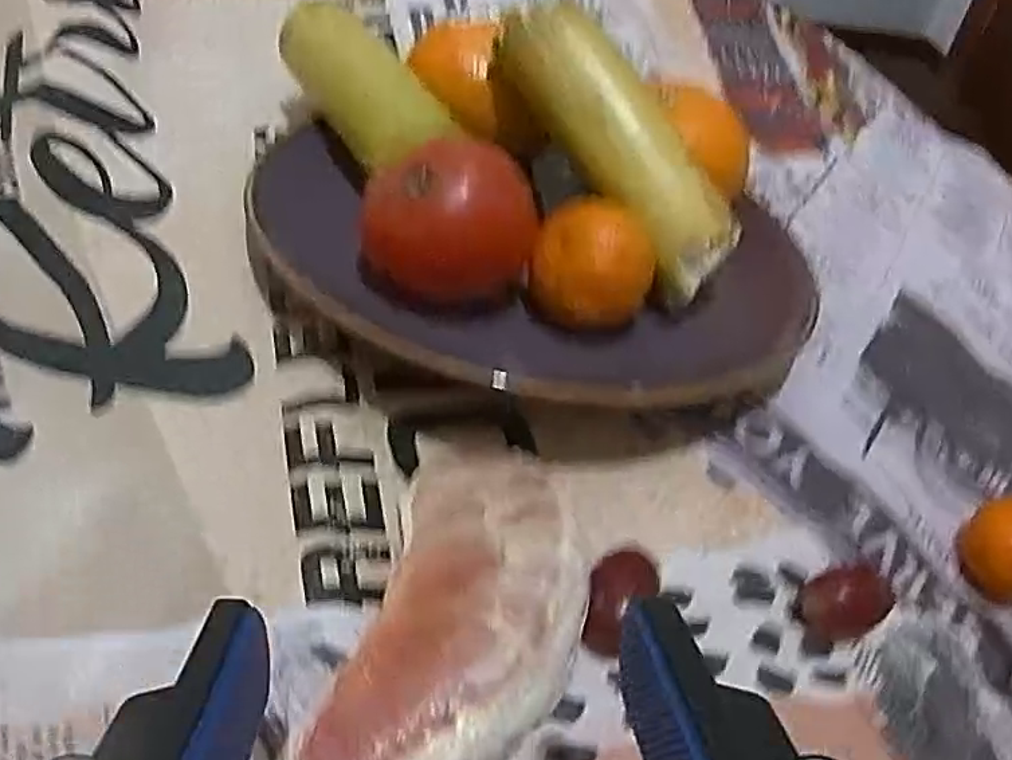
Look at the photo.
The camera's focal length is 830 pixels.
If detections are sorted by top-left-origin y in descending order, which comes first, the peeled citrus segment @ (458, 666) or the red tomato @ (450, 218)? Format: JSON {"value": "the peeled citrus segment"}
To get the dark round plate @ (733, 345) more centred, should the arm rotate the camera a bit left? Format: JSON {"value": "no"}
